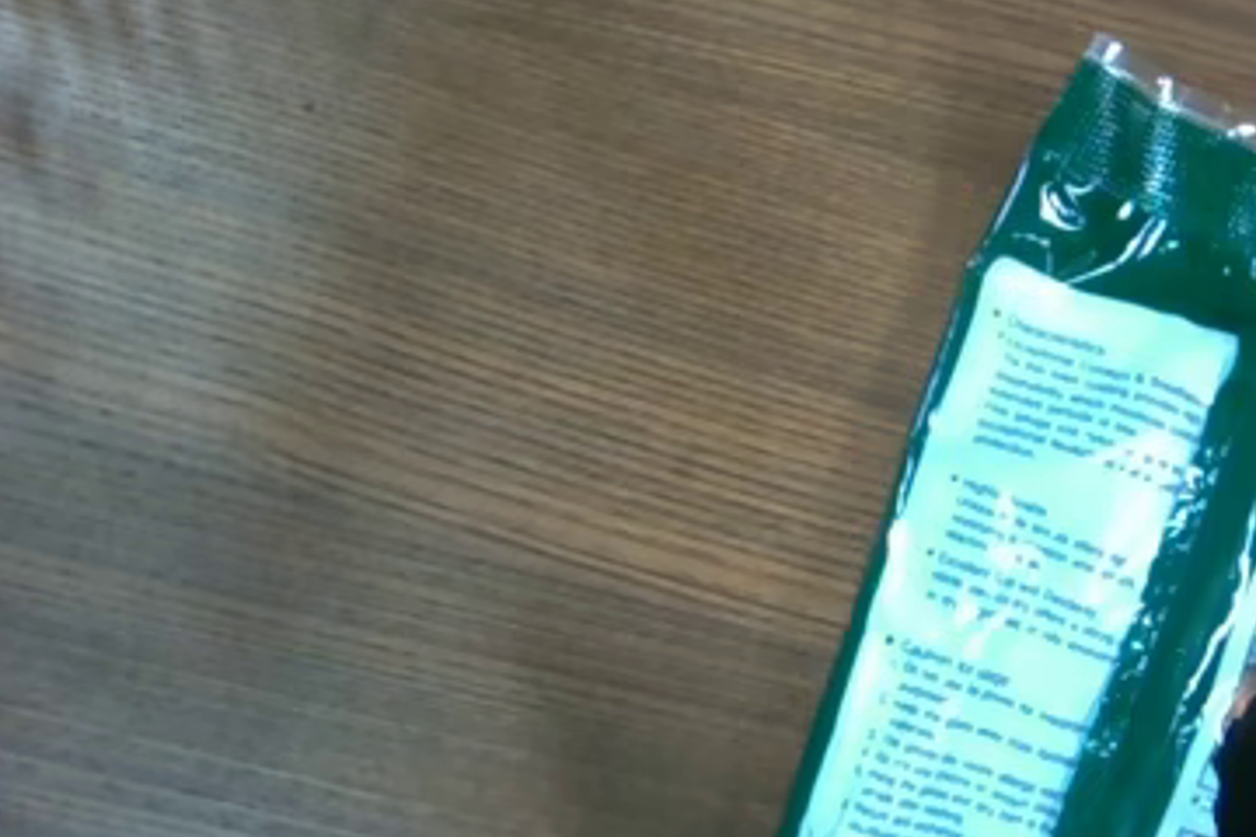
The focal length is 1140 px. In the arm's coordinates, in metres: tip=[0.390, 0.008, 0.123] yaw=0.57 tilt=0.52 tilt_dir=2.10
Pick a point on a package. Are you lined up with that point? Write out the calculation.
Package: pixel (1250, 489)
Going straight down, the gripper lands at: (606, 578)
Error right in the picture ≈ 0.127 m
Error up in the picture ≈ 0.020 m
Picture right, in the arm's axes = (cos(yaw), sin(yaw)) = (cos(0.57), sin(0.57)) = (0.842, 0.540)
Picture up, in the arm's axes = (-sin(yaw), cos(yaw)) = (-0.540, 0.842)
Move = error right · picture right + error up · picture up = 0.127 · (0.842, 0.540) + 0.020 · (-0.540, 0.842) = (0.096, 0.085) m
Target = tip + move = (0.390, 0.008) + (0.096, 0.085) = (0.486, 0.093) m
Length of the move = √(0.096² + 0.085²) = 0.128 m
Lined up (within 0.02 m)? 0.128 ≥ 0.02, so no
